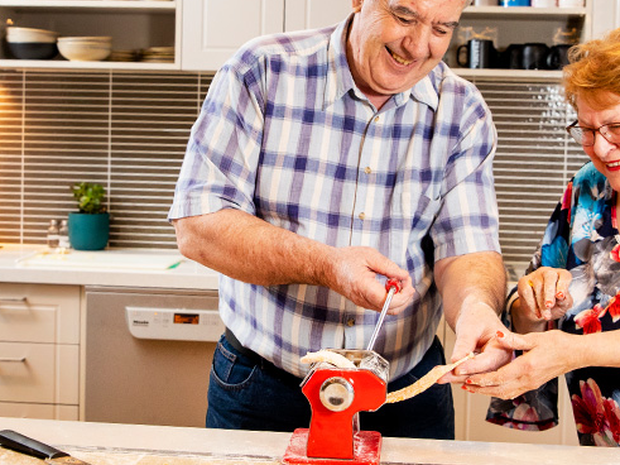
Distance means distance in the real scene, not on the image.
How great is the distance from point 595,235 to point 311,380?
70 centimetres

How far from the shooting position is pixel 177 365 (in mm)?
3161

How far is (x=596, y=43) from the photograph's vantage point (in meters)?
1.63

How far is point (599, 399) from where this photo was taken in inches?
64.9

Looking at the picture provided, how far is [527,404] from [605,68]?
2.17 ft

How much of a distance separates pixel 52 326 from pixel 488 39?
1.87 metres

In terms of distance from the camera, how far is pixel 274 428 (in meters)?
1.76

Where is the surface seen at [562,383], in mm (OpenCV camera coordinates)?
(933, 555, 3388)

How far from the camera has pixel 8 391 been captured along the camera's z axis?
3.21 meters

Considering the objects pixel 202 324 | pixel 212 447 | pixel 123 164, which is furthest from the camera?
pixel 123 164

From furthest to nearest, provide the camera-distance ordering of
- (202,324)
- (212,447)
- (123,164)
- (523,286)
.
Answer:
(123,164) > (202,324) > (523,286) > (212,447)

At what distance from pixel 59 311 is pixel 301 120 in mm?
1720

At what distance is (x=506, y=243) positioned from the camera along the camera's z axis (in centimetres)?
370

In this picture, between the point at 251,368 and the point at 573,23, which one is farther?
the point at 573,23

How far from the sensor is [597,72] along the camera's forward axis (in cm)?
158

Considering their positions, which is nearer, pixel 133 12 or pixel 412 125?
pixel 412 125

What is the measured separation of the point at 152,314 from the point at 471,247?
1.63 meters

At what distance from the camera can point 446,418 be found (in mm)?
1848

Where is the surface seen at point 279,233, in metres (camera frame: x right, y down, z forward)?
(-0.05, 0.00, 1.58)

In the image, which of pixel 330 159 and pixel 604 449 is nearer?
pixel 604 449

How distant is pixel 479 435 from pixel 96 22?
2.20 meters

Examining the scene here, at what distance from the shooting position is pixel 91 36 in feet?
12.0

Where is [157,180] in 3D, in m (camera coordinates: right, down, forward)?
(-0.63, -0.22, 3.76)
